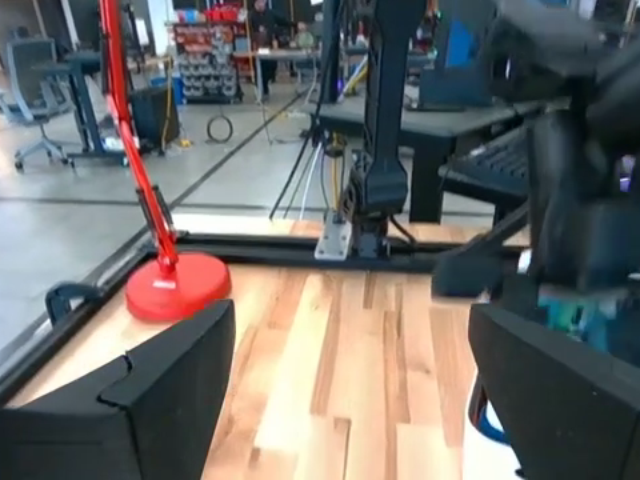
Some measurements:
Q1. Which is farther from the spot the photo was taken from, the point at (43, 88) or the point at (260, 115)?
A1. point at (260, 115)

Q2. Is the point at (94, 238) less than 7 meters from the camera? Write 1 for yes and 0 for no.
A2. 1

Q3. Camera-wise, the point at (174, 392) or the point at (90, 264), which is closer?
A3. point at (174, 392)

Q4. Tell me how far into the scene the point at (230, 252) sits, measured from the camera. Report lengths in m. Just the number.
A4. 0.70

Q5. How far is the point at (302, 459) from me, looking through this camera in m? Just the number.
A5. 0.38

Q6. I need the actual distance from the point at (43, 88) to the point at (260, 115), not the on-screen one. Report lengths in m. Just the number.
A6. 2.47

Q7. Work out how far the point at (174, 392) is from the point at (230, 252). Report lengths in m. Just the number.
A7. 0.64

